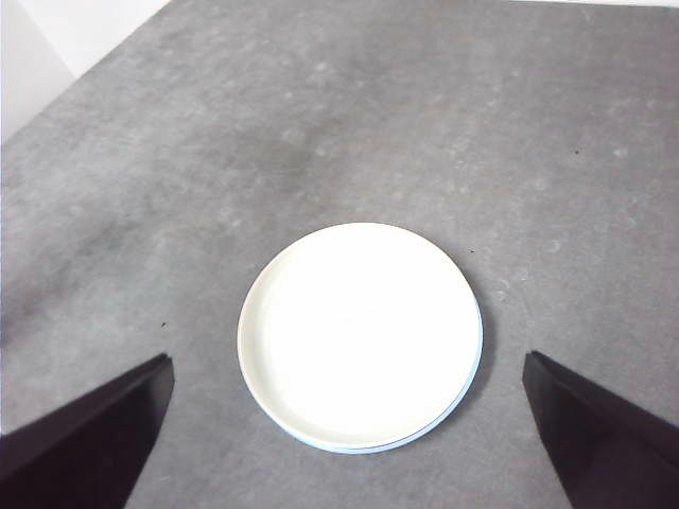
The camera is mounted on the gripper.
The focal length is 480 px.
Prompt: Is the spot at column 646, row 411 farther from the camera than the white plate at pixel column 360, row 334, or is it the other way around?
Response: white plate at pixel column 360, row 334

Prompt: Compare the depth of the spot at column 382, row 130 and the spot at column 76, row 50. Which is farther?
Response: spot at column 76, row 50

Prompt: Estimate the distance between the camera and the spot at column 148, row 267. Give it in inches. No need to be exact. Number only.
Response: 21

